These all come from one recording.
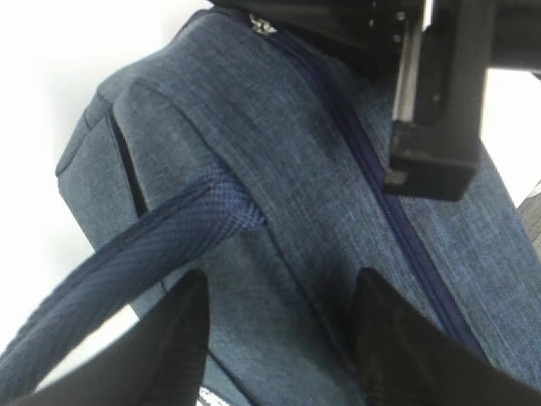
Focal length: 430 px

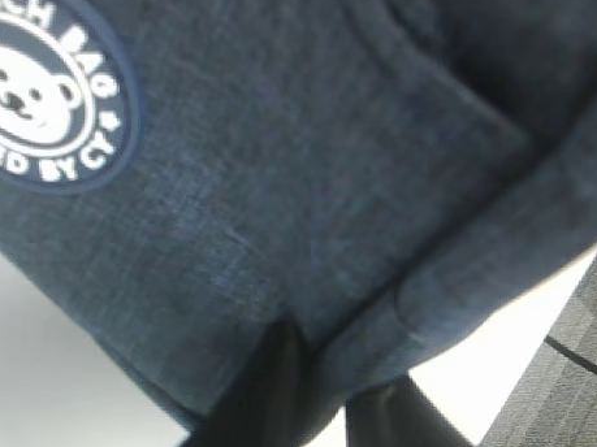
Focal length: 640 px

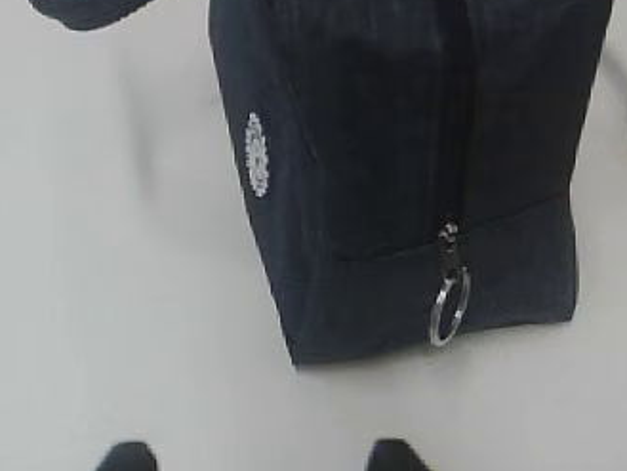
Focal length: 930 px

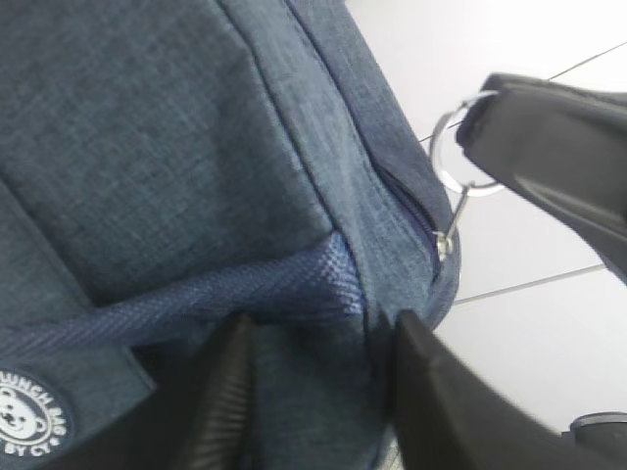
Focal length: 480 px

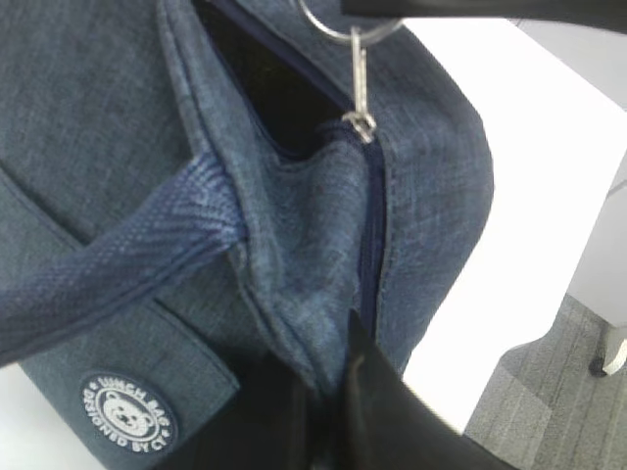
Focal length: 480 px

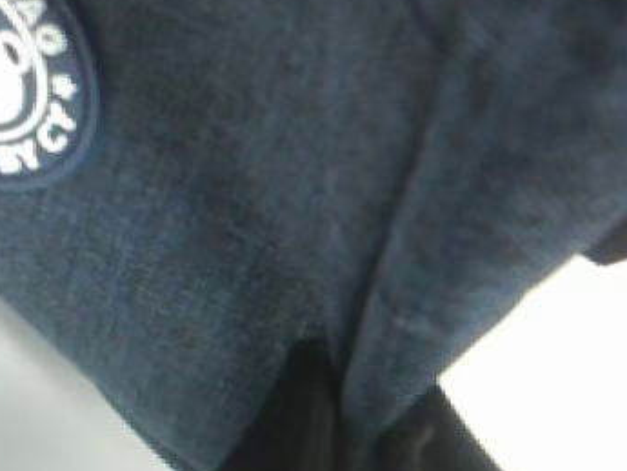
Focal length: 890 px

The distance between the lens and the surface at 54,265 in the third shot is forty-six centimetres.
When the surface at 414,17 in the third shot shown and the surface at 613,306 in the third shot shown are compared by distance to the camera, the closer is the surface at 414,17 in the third shot shown.
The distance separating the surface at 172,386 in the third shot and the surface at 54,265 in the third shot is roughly nine centimetres.
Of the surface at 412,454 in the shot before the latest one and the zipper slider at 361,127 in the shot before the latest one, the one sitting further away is the zipper slider at 361,127 in the shot before the latest one.
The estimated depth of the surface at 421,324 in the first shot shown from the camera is nine centimetres.
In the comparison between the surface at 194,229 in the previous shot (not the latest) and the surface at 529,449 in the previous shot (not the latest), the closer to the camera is the surface at 194,229 in the previous shot (not the latest).
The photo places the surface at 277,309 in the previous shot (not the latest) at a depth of nine centimetres.
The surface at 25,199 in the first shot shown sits twenty-six centimetres from the camera.
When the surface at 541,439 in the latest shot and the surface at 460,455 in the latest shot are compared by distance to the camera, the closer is the surface at 460,455 in the latest shot.
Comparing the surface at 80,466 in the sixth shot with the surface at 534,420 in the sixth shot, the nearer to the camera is the surface at 80,466 in the sixth shot.
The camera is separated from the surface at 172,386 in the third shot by forty-one centimetres.
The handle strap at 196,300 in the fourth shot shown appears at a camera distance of eleven centimetres.
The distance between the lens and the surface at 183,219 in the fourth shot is eleven centimetres.
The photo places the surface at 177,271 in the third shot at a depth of forty-five centimetres.
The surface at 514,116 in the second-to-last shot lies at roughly forty-nine centimetres from the camera.
